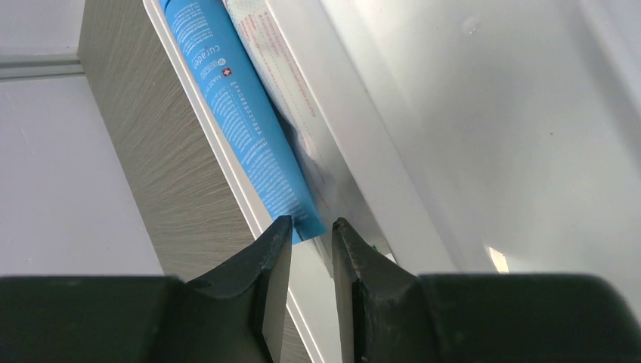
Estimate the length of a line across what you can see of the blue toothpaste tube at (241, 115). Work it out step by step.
Real size ~ 2.5 cm
Edge pixels: (220, 126), (269, 103)
Apparent size = sqrt((269 - 220)**2 + (126 - 103)**2) = 54 px
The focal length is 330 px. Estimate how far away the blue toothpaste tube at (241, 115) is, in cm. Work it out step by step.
Distance = focal length * real size / apparent size = 330 * 2.5 / 54 = 15.3 cm
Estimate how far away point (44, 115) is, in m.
0.548
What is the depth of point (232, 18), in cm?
15.0
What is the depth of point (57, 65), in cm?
55.0
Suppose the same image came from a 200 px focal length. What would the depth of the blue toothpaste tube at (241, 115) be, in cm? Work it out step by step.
Distance = focal length * real size / apparent size = 200 * 2.5 / 54 = 9.3 cm
